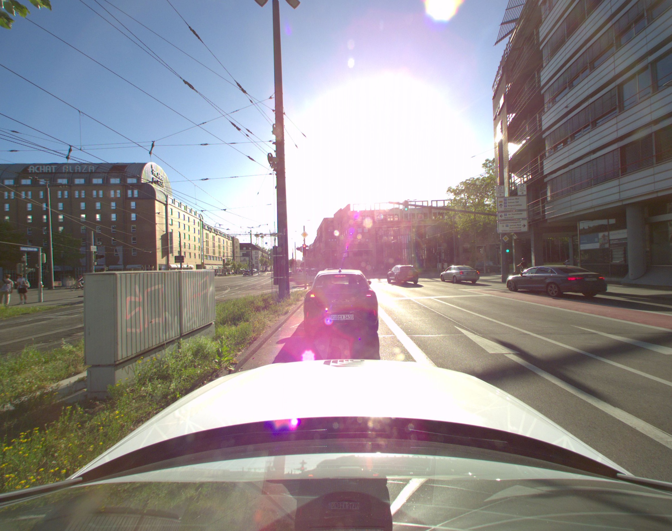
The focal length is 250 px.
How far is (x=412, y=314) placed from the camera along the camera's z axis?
306 inches

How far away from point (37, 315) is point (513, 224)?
95.5 ft

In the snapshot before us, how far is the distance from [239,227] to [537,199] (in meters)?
26.8

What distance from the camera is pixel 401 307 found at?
30.1ft

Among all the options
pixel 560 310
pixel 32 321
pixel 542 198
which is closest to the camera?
pixel 560 310

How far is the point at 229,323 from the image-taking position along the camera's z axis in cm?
664

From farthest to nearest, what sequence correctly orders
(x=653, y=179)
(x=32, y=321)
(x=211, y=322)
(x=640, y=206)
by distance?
(x=640, y=206) → (x=653, y=179) → (x=32, y=321) → (x=211, y=322)

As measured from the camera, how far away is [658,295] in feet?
32.5

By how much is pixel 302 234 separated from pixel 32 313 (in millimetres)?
13973

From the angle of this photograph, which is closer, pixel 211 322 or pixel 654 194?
pixel 211 322

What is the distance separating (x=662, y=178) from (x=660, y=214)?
237cm

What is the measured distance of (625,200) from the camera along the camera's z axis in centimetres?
1307

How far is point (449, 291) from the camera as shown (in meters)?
14.1

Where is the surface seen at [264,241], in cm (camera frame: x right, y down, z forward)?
(-1093, -315, 3605)

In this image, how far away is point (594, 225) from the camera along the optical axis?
683 inches

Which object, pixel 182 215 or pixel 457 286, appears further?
pixel 182 215

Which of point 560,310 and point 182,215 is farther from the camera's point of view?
point 182,215

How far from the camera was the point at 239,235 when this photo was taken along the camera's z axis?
28730mm

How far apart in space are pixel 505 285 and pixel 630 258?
20.0ft

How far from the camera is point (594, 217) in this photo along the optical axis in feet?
56.8

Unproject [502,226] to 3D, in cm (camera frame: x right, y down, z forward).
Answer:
(1296, -298, 2021)

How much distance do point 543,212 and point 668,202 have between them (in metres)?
9.66

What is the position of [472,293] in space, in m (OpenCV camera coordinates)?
(6.76, 1.50, 12.89)
